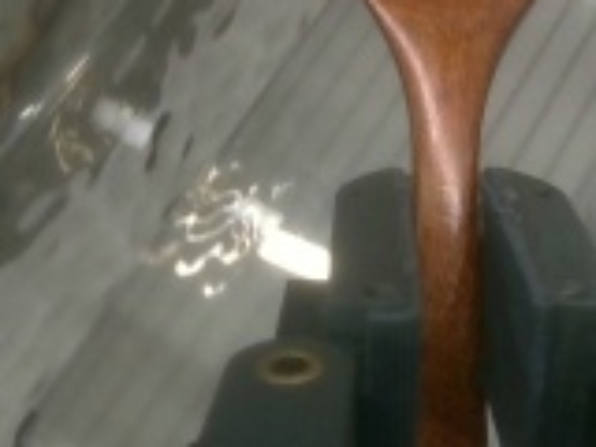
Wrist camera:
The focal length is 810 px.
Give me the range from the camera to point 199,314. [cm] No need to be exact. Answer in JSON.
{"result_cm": 23}

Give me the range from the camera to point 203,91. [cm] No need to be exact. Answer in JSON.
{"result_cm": 23}

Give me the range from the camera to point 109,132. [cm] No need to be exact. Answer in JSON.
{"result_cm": 20}

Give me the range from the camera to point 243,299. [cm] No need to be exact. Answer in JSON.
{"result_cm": 23}

